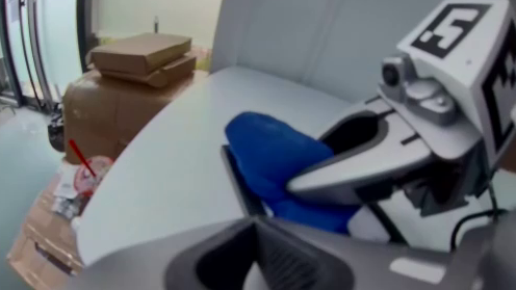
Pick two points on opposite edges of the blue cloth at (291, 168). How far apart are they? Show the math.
Actual size ~ 6.6 cm
Opposite edges: (271, 208), (309, 136)
Size in the image = sqrt((309 - 271)**2 + (208 - 136)**2) = 81 px
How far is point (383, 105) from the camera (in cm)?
10.6
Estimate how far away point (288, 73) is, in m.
0.548
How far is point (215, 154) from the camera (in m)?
0.171
